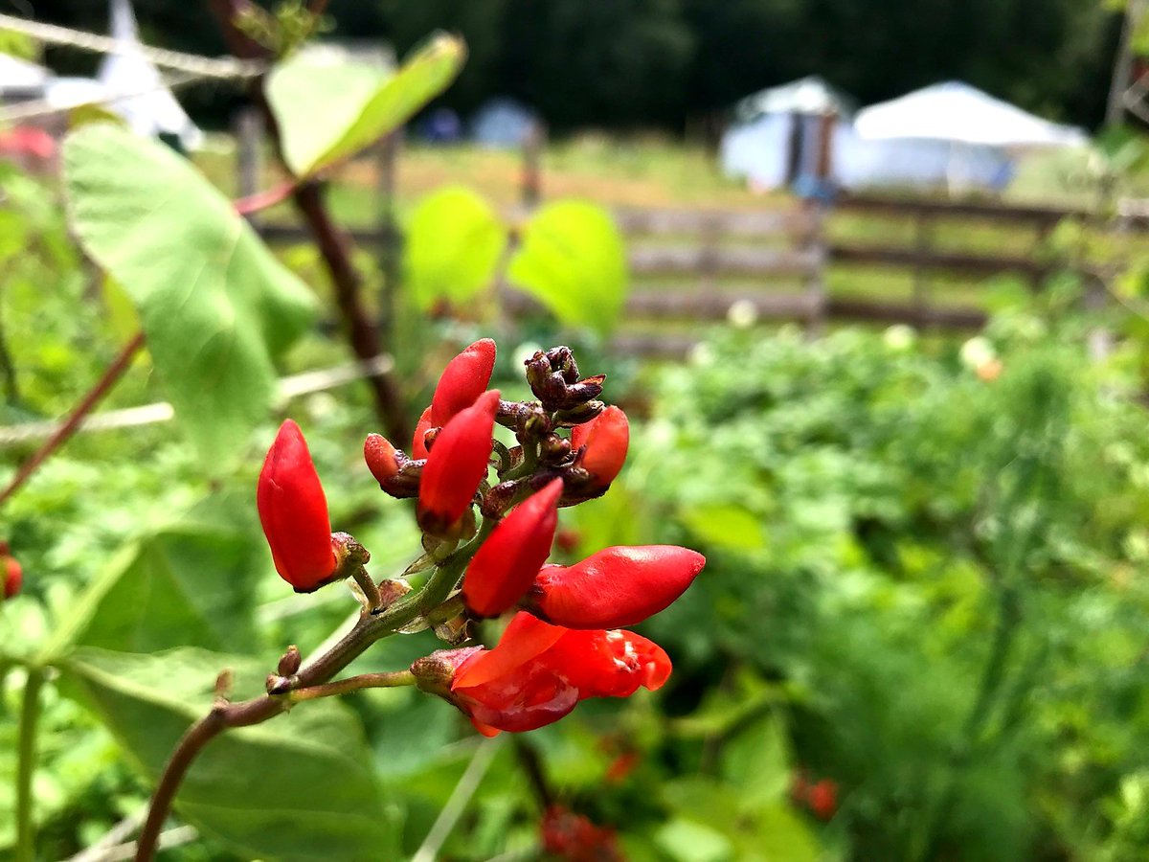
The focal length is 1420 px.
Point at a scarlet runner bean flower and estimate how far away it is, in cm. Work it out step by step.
Pixel: (540, 672)
Edges: (420, 686), (668, 659)
Size in pixels = √((668 - 420)² + (686 - 659)²) = 249 px
Actual size ≈ 2.6 cm
Distance = focal length · actual size / size in pixels = 1420 · 2.6 / 249 = 14.8 cm
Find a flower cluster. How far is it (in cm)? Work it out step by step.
Pixel: (495, 542)
Edges: (285, 421), (664, 680)
Size in pixels = √((664 - 285)² + (680 - 421)²) = 459 px
Actual size ≈ 4.8 cm
Distance = focal length · actual size / size in pixels = 1420 · 4.8 / 459 = 14.8 cm
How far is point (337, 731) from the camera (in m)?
0.179
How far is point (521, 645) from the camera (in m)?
0.149
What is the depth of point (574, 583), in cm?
14.9
